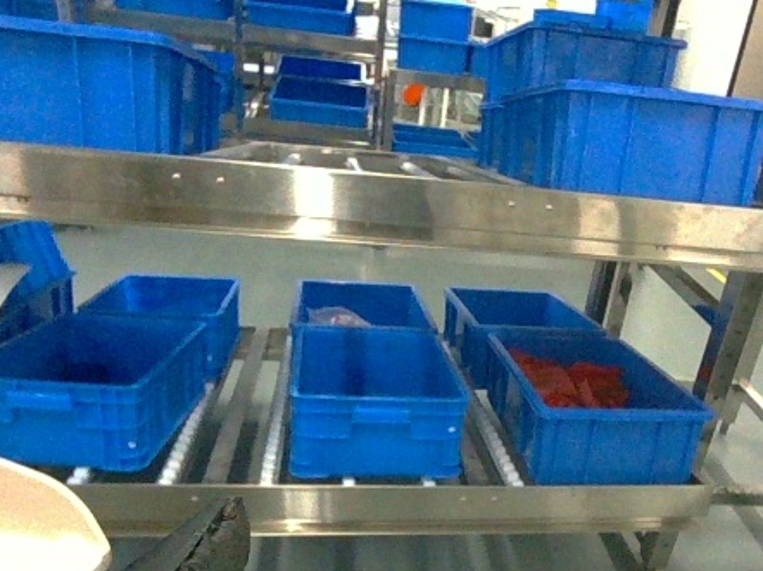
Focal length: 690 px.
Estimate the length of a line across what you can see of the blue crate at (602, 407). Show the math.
Actual size ≈ 45.1 cm
Opposite edges: (494, 407), (708, 407)
Size in pixels = 708 - 494 = 214 px
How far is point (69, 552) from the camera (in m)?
0.279
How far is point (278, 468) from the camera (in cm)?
131.9
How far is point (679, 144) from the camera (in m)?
1.074
